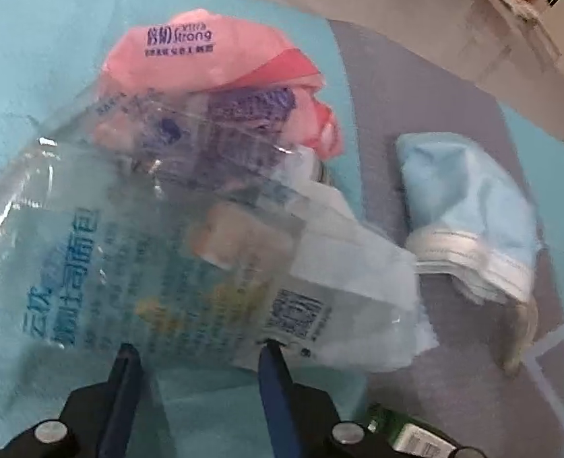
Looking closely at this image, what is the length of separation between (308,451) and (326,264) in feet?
0.16

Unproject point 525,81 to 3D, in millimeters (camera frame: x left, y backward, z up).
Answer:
(-985, -1355, 576)

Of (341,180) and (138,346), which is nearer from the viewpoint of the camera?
(138,346)

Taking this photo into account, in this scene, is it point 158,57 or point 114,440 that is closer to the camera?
point 114,440

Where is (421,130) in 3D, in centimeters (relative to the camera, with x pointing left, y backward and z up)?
(-8.2, -22.6, 5.7)

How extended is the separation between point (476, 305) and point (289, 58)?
0.15 m

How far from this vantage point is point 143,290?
9.8 cm

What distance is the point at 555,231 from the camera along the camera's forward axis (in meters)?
0.27

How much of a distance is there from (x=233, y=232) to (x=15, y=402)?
0.265 ft

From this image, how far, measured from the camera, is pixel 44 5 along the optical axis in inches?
6.42

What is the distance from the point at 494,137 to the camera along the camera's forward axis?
0.27m

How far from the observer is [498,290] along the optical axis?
15.7 centimetres

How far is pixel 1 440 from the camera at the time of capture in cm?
8.7

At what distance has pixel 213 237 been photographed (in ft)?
0.32

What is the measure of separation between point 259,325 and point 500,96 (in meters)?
1.33

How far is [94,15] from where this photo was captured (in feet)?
0.56

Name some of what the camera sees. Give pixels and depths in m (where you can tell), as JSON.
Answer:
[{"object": "blue face mask", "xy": [471, 210], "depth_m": 0.146}, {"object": "pink wrapper", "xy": [201, 48], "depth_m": 0.105}, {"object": "clear plastic bag", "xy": [146, 258]}]

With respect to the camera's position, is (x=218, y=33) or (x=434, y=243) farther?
(x=434, y=243)
